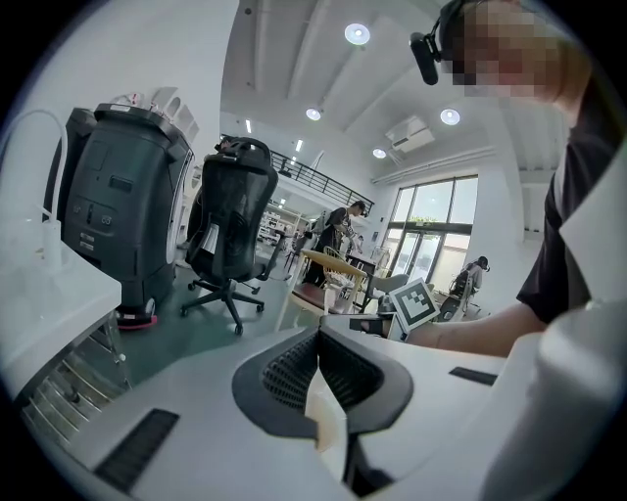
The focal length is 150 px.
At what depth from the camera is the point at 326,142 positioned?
18.220 feet

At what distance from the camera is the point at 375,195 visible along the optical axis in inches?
256.37

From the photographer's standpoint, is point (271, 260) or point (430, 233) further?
point (430, 233)

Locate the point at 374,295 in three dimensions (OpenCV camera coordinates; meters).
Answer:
(0.653, 0.467, 1.530)

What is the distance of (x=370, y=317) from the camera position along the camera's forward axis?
222mm

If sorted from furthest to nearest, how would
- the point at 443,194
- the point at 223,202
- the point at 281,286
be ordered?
the point at 443,194, the point at 281,286, the point at 223,202

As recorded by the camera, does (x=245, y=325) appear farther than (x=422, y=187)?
No

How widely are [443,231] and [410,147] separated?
3.219 meters

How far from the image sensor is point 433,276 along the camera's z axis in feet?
12.056

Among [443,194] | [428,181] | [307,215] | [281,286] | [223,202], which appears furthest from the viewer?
[307,215]

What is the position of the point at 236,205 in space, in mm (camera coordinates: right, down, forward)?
(-406, -242, 702)

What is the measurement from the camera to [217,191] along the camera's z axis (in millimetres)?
689

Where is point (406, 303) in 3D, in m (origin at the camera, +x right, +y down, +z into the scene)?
(0.141, 0.080, 0.204)

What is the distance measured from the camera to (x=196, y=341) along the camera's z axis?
619 millimetres

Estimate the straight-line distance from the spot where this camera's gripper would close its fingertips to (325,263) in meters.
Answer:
0.634

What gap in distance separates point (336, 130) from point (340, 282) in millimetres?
6875

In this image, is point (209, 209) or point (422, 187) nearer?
point (209, 209)

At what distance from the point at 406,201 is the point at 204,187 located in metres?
6.686

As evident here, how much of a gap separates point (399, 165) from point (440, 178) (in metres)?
1.819

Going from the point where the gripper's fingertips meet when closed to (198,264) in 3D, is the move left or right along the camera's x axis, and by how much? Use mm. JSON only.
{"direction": "left", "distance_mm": 673}

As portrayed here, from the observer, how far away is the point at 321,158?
5.840 metres

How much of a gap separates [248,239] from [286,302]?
438mm

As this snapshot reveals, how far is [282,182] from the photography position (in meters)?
5.534

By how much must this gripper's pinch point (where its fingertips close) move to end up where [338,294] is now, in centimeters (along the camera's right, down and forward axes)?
(14.8, 22.2, 84.5)

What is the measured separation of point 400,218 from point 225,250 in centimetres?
629.5

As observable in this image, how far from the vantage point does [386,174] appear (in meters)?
5.813

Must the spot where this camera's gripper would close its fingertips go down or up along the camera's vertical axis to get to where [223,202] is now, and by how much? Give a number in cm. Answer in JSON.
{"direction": "up", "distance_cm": 32.2}
